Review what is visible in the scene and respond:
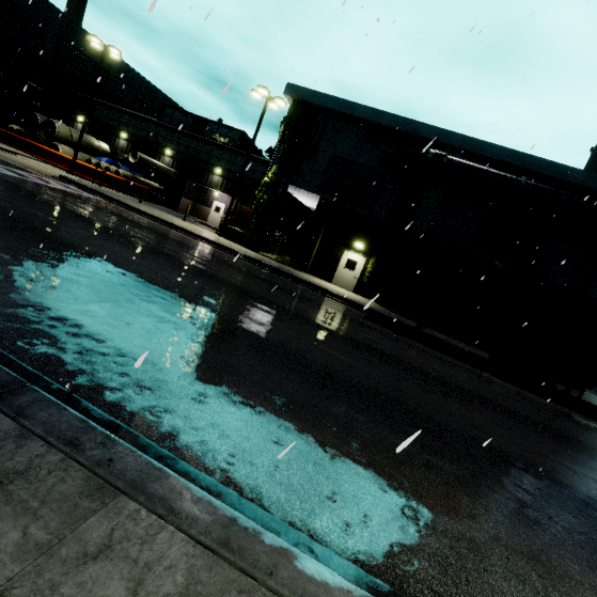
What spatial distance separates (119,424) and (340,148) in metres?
22.1

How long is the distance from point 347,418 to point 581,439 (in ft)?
27.2

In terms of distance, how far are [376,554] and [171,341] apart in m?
3.81

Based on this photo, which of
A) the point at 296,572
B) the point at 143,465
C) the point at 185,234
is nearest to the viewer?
the point at 296,572

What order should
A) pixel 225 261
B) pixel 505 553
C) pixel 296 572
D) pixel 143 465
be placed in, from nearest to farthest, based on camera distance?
pixel 296 572 < pixel 143 465 < pixel 505 553 < pixel 225 261

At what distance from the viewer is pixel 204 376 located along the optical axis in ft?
14.9

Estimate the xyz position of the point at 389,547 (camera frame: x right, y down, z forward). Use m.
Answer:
(0.77, 2.11, 2.86)

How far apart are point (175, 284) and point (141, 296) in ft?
5.92

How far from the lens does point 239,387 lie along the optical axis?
15.1 ft

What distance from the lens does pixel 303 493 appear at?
3099 mm

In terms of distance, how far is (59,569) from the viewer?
1.64 m

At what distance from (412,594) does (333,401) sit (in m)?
2.89

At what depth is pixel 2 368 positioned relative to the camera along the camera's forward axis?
2796mm

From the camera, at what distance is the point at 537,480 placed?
5.31 metres

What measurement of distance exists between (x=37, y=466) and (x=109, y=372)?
1793 millimetres

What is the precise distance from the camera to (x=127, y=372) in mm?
3956

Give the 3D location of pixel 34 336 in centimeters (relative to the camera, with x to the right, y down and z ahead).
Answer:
(-296, 43, 395)

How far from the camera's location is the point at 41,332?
4088 millimetres

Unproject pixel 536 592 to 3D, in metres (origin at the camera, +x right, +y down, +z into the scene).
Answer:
(2.14, 2.63, 2.97)

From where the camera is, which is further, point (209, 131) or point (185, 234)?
point (209, 131)

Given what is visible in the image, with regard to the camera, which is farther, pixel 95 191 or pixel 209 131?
pixel 209 131

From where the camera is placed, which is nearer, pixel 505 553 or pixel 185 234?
pixel 505 553

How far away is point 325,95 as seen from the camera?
2085cm
